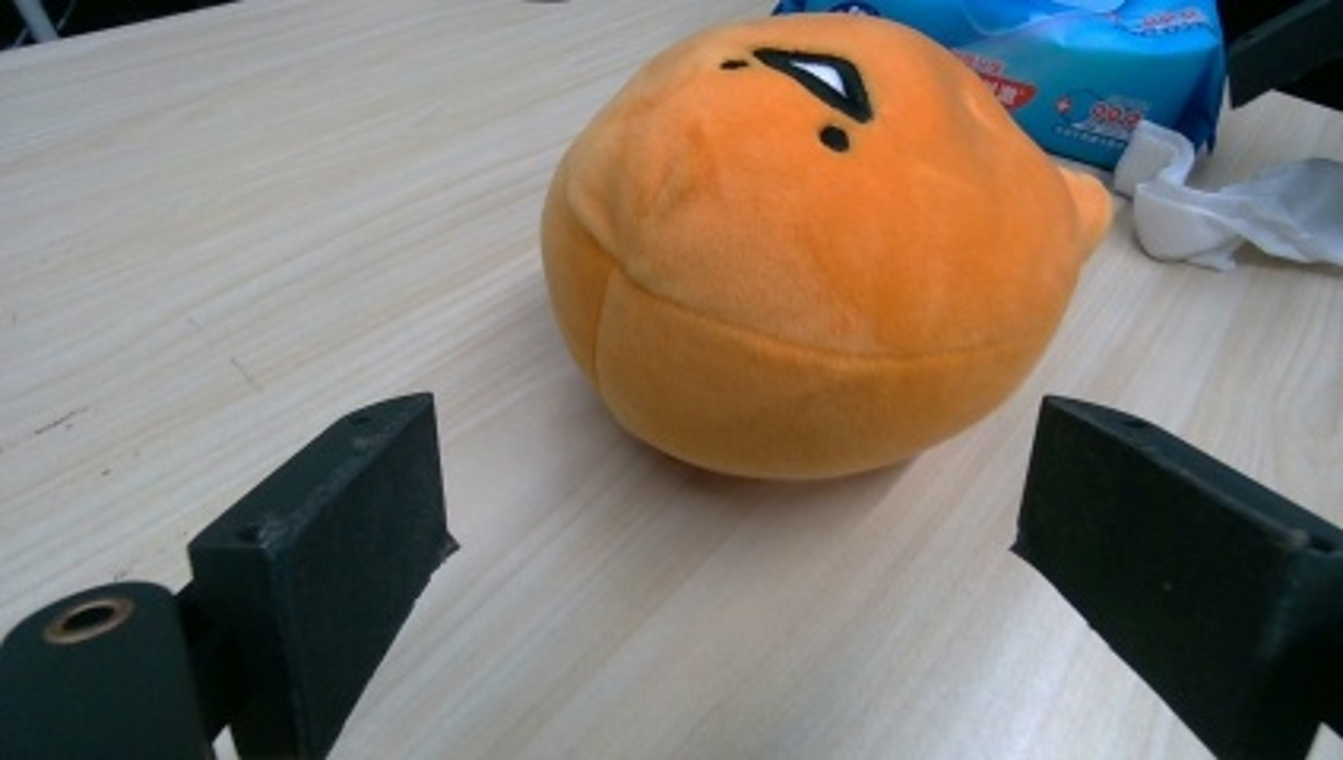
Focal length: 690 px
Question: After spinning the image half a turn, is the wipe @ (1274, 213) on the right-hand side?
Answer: No

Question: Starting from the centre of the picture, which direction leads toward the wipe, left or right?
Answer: Right

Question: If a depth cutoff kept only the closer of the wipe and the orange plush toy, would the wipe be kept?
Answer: No

